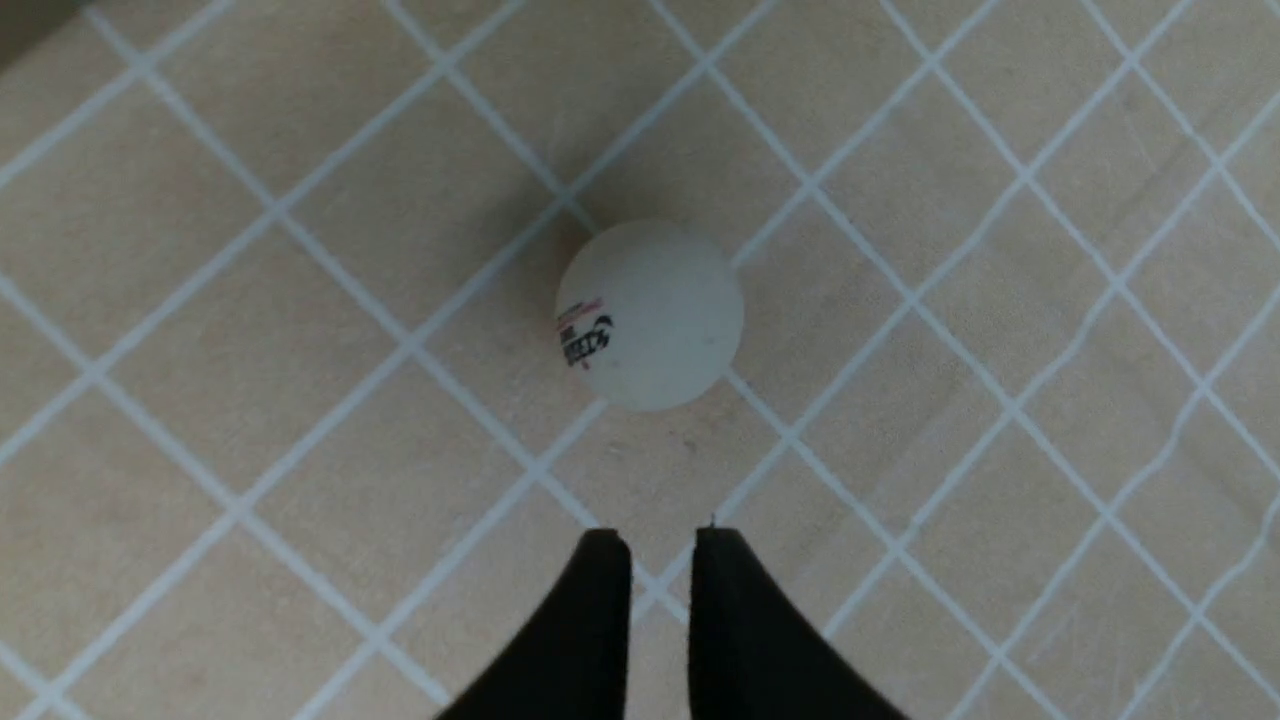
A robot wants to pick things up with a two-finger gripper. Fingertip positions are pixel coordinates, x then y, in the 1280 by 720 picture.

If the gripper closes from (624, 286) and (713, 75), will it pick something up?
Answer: No

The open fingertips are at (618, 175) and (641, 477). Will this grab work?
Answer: Yes

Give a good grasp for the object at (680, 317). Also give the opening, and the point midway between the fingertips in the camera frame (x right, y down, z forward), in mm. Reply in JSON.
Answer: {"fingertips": [[565, 200], [690, 445]], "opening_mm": 61, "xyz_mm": [-4, -10, 201]}

